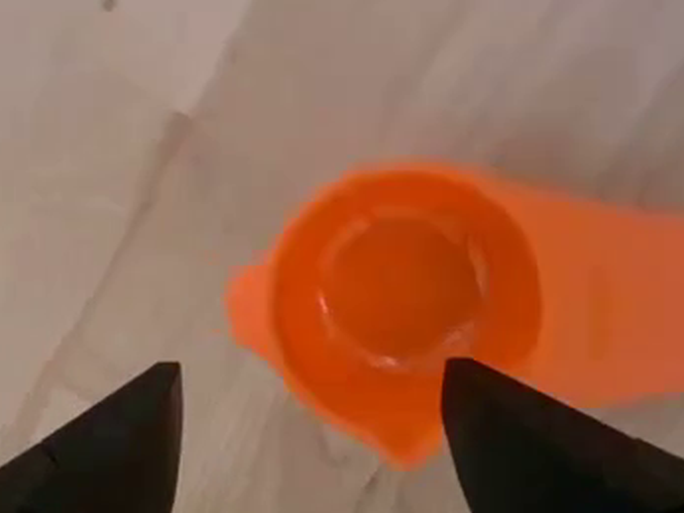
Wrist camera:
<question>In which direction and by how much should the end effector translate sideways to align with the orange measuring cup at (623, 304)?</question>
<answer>61 millimeters right</answer>
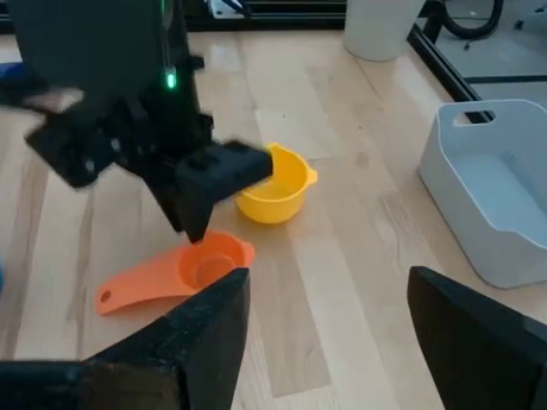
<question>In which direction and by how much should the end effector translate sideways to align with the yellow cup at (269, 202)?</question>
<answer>32 millimeters left</answer>
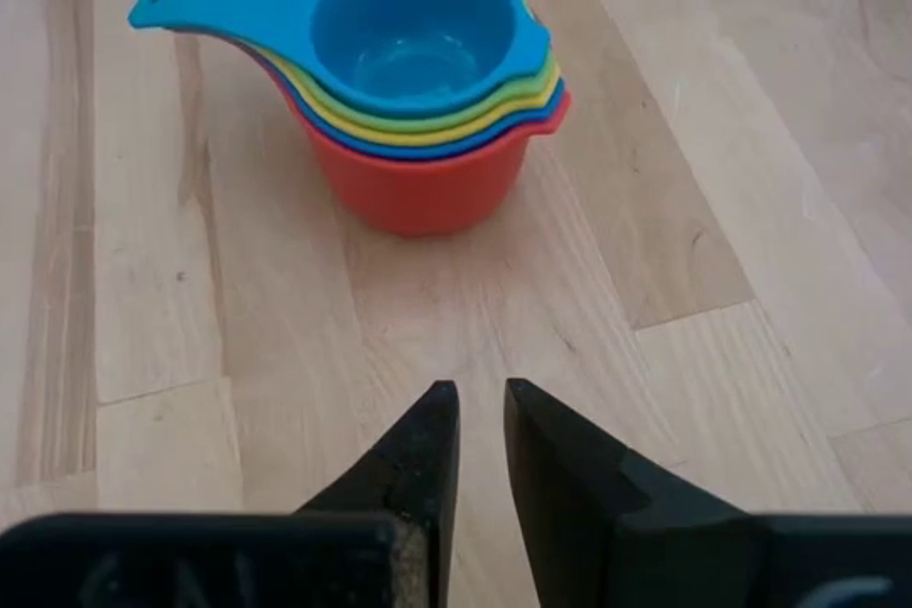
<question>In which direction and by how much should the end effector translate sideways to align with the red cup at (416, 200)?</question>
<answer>14 millimeters left</answer>
